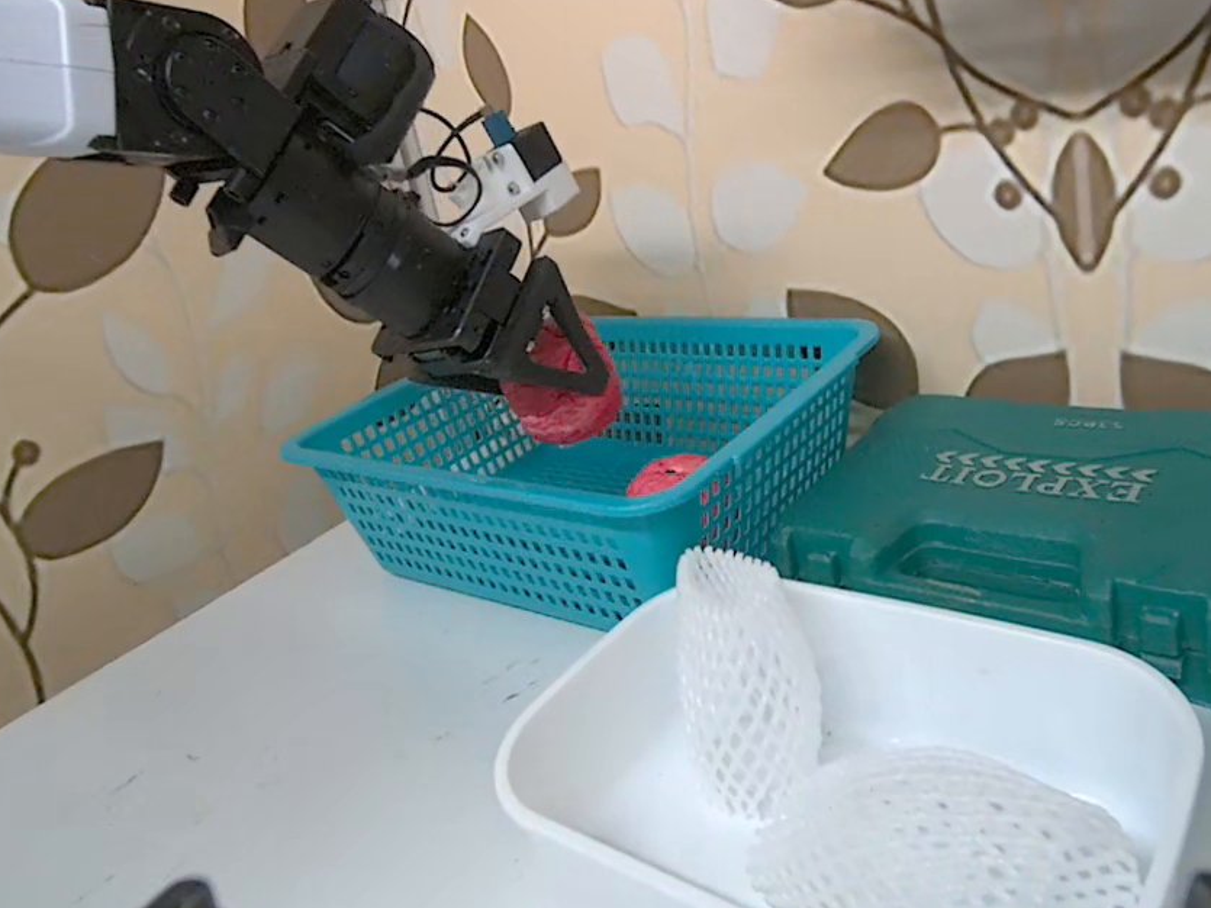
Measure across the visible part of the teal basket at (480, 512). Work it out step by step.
Actual span ≈ 34.8 cm
Opposite edges: (370, 549), (852, 391)
Span in pixels = √((852 - 370)² + (549 - 391)²) = 507 px
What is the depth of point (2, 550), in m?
0.683
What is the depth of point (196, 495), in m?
0.787
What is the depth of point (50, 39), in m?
0.374
